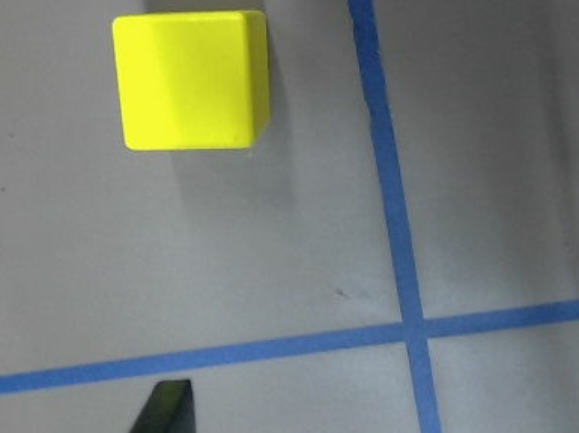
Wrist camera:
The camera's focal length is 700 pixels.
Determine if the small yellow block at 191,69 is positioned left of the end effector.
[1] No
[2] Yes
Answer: 2
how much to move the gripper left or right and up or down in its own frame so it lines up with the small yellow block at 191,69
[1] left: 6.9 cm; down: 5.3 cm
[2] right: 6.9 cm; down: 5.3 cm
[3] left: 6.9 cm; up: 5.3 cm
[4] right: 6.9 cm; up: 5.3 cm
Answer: 3
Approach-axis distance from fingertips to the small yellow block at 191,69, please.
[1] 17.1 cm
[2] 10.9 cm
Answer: 2
